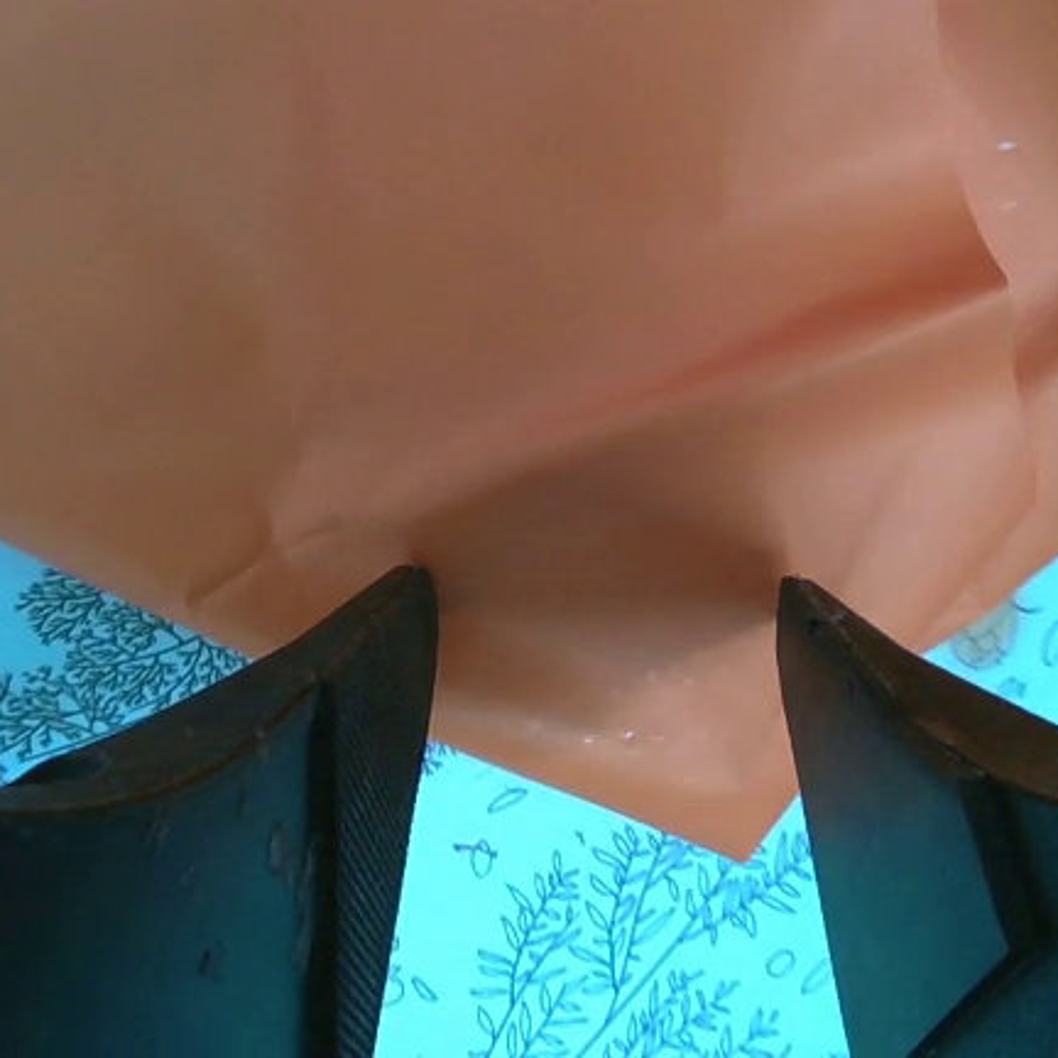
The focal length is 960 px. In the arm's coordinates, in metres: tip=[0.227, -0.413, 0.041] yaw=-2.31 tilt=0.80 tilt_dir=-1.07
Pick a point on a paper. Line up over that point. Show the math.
Paper: at (618, 255)
Where the gripper would land: (570, 567)
Gap right in the picture ~ 0.007 m
Gap up in the picture ~ 0.052 m
Picture right, in the arm's axes = (cos(yaw), sin(yaw)) = (cos(-2.31), sin(-2.31)) = (-0.674, -0.739)
Picture up, in the arm's axes = (-sin(yaw), cos(yaw)) = (0.739, -0.674)
Move = gap right * picture right + gap up * picture up = 0.007 * (-0.674, -0.739) + 0.052 * (0.739, -0.674) = (0.034, -0.040) m
Target = tip + move = (0.227, -0.413) + (0.034, -0.040) = (0.261, -0.453) m
Distance to move = sqrt(0.034**2 + (-0.040)**2) = 0.052 m
Lined up before the move (within 0.02 m)? 0.052 >= 0.02, so no
